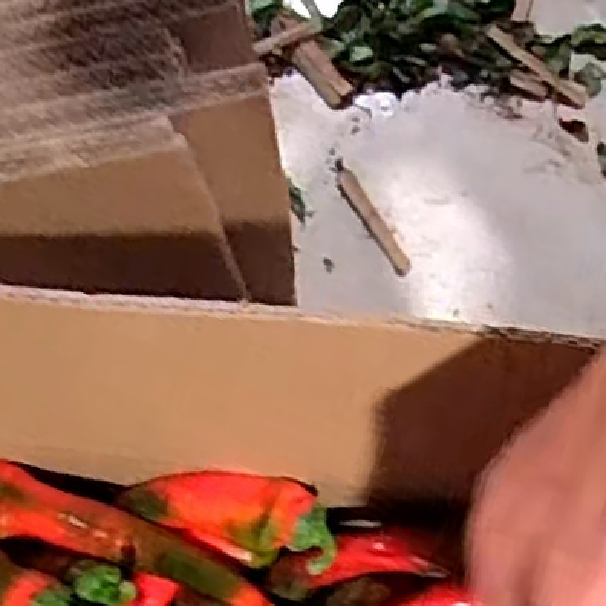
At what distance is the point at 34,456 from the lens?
36.5 centimetres

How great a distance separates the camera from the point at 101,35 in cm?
35.6

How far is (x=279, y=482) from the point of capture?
33.6cm

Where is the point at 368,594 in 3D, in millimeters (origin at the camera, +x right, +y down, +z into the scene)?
(22, 101, 329)

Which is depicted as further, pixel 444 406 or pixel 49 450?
pixel 49 450

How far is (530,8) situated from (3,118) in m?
0.538

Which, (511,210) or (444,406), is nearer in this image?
(444,406)

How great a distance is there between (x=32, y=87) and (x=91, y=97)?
20 mm

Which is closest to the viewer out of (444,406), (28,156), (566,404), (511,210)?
(566,404)

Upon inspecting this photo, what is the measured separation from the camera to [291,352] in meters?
0.283

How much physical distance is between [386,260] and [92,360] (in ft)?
1.396

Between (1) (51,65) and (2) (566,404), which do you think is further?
(1) (51,65)

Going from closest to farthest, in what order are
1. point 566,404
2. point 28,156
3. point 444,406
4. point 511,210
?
1. point 566,404
2. point 444,406
3. point 28,156
4. point 511,210

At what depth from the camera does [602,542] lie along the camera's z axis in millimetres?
175

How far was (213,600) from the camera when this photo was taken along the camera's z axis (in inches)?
13.04

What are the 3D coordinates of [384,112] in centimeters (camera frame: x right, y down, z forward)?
(6.2, -14.3, 75.0)

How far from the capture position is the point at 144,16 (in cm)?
36.0

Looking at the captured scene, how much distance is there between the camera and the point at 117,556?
0.343 meters

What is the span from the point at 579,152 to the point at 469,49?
11.4 cm

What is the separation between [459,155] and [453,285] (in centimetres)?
10.7

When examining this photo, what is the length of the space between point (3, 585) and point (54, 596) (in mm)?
17

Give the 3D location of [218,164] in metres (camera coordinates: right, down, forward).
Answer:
(-0.038, -0.062, 0.455)

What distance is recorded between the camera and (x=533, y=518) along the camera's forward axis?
0.189 metres
